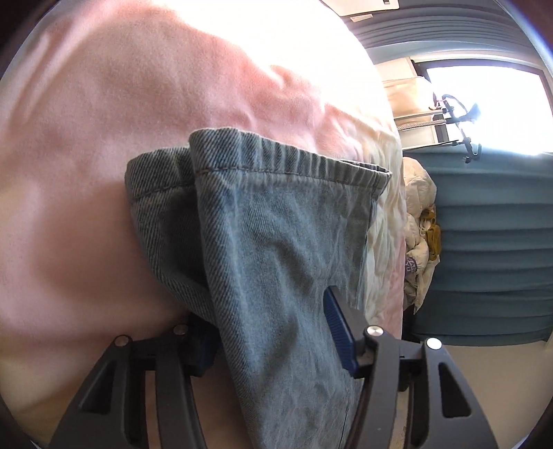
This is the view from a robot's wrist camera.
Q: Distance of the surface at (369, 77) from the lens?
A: Approximately 32.8 cm.
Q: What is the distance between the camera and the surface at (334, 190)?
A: Looks like 15.1 cm.
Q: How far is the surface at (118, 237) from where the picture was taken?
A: About 7.1 cm.
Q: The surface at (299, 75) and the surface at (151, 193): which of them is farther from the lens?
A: My answer is the surface at (299, 75).
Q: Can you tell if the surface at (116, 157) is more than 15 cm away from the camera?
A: no
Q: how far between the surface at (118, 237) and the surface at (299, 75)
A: roughly 20.5 cm
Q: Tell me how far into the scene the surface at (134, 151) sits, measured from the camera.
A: I'd say 7.3 cm.
